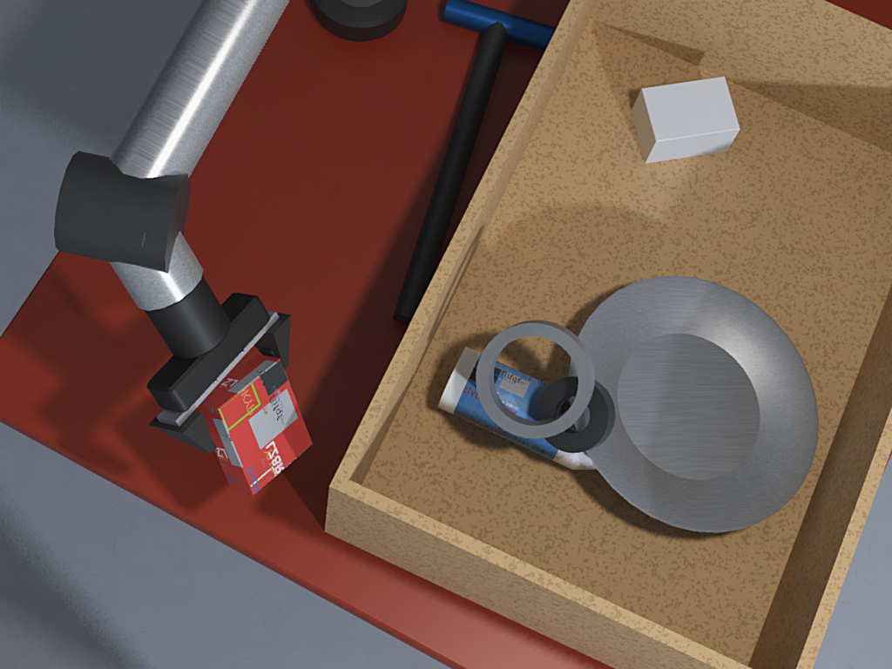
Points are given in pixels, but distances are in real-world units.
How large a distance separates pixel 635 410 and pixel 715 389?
8.4 centimetres

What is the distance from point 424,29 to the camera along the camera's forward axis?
1554mm

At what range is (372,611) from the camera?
1.358 m

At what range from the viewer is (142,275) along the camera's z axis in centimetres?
113.1

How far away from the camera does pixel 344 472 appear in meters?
1.223

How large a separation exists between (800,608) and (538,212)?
17.81 inches

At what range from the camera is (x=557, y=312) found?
4.804 feet

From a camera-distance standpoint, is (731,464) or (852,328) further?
(852,328)

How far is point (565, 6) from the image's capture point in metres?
1.578

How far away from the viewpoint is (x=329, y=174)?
1492mm

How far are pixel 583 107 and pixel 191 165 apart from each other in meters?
0.528

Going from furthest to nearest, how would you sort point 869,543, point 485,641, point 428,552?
point 869,543 > point 485,641 > point 428,552

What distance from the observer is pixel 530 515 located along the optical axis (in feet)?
4.584

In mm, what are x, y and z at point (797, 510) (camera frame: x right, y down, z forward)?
(322, 161, 1423)

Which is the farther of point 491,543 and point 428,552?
point 491,543

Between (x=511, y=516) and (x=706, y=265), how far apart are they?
0.316 meters

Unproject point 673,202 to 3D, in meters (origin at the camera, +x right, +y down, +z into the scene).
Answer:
(0.222, -0.128, 1.514)

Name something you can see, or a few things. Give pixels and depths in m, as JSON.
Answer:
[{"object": "plate", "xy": [699, 404], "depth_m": 1.408}]
